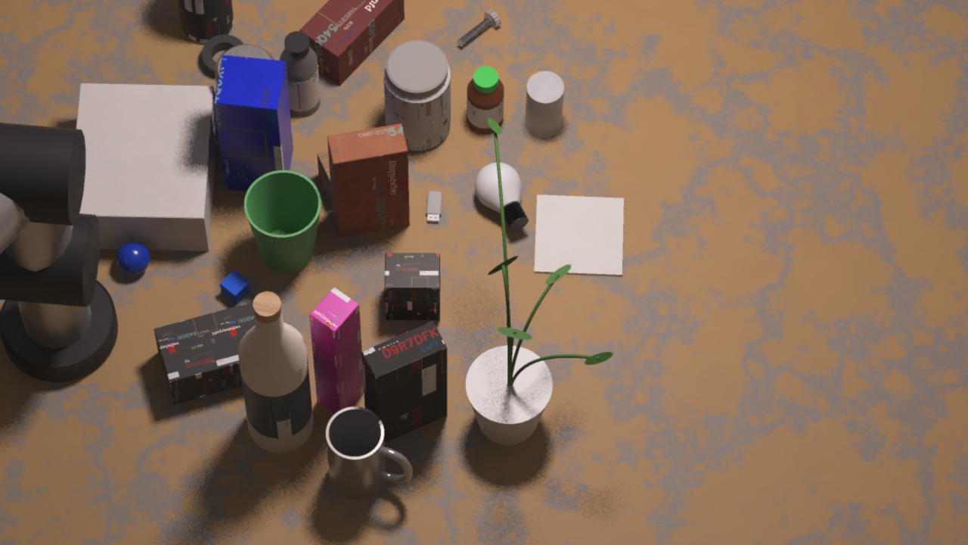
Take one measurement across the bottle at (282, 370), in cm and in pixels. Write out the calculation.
Real size ≈ 7.3 cm
Edges: (241, 375), (308, 368)
Apparent size = √((308 − 241)² + (375 − 368)²) = 67 px
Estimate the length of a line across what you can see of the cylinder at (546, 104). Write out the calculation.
Real size ≈ 4.5 cm
Edges: (525, 103), (562, 105)
Apparent size = √((562 − 525)² + (105 − 103)²) = 37 px
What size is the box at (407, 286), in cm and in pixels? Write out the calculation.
Real size ≈ 6.4 cm
Edges: (384, 286), (439, 286)
Apparent size = 439 − 384 = 55 px
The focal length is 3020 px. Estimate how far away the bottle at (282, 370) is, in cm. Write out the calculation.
Distance = focal length × real size ÷ apparent size = 3020 × 7.3 ÷ 67 = 329.0 cm
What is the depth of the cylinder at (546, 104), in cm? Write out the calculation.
Distance = focal length × real size ÷ apparent size = 3020 × 4.5 ÷ 37 = 367.3 cm
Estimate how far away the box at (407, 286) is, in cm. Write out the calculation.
Distance = focal length × real size ÷ apparent size = 3020 × 6.4 ÷ 55 = 351.4 cm
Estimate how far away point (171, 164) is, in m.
3.580
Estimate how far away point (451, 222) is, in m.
3.640
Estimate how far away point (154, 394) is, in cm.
352.8
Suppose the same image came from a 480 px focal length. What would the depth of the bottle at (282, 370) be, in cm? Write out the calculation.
Distance = focal length × real size ÷ apparent size = 480 × 7.3 ÷ 67 = 52.3 cm
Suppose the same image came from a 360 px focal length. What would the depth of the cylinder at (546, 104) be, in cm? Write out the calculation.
Distance = focal length × real size ÷ apparent size = 360 × 4.5 ÷ 37 = 43.8 cm
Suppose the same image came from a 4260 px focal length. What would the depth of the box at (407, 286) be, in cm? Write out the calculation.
Distance = focal length × real size ÷ apparent size = 4260 × 6.4 ÷ 55 = 495.7 cm
